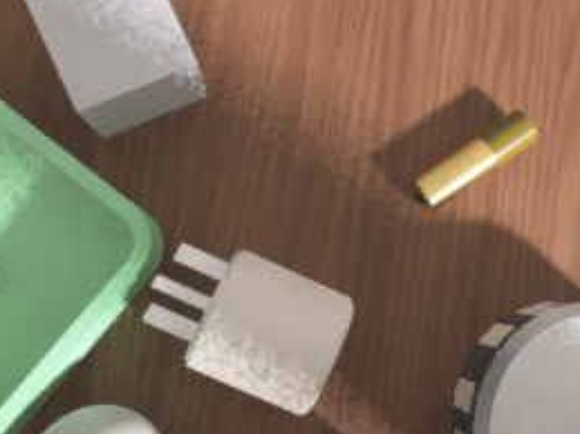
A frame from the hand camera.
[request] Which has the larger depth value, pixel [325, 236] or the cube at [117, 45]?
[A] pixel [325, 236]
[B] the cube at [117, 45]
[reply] A
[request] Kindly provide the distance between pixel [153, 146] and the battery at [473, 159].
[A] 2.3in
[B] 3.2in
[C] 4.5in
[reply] C
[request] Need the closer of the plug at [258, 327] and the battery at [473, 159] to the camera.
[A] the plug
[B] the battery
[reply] A
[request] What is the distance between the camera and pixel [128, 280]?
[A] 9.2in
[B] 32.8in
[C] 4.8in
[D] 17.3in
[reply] A
